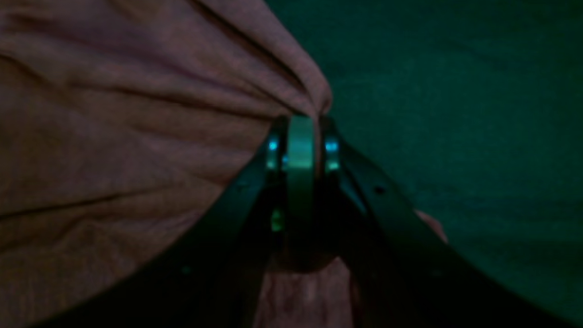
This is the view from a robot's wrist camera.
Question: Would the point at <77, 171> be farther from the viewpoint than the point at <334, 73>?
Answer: no

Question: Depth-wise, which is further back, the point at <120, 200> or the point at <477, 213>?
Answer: the point at <477, 213>

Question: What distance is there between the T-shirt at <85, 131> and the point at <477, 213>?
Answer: around 19.0 centimeters

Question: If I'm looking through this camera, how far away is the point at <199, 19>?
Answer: around 13.9 centimeters

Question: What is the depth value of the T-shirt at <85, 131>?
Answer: around 13.8 centimeters

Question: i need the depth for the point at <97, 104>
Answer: around 13.8 centimeters

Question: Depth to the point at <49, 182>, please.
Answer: around 13.4 centimeters

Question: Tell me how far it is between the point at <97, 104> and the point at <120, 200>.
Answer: around 4.2 centimeters

